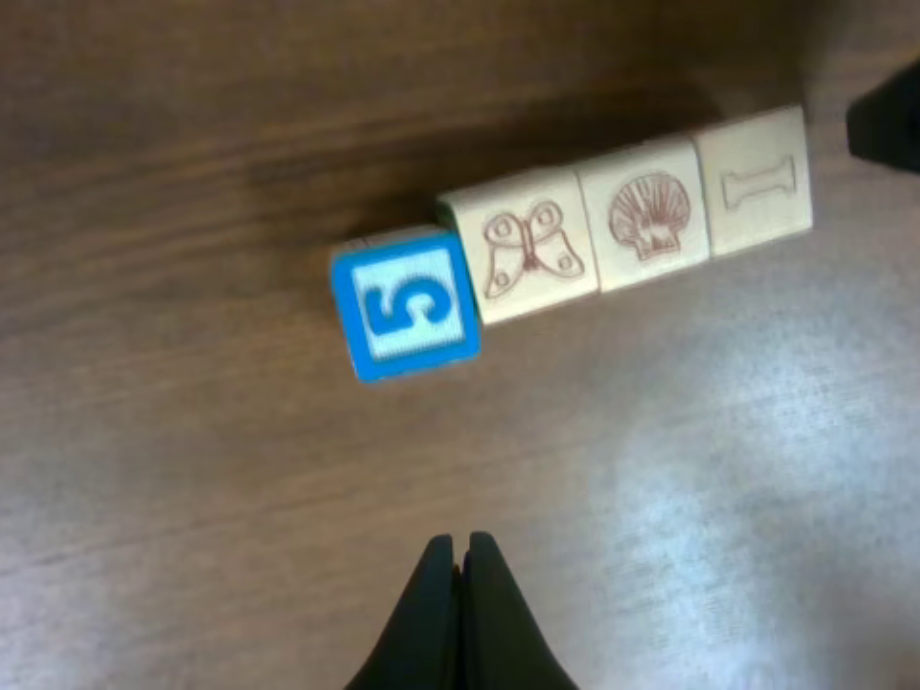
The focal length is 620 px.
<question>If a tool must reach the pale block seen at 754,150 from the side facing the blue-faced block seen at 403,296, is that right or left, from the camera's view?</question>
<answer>Left.</answer>
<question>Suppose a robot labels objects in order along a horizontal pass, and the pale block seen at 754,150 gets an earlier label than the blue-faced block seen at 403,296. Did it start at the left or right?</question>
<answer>Right.</answer>
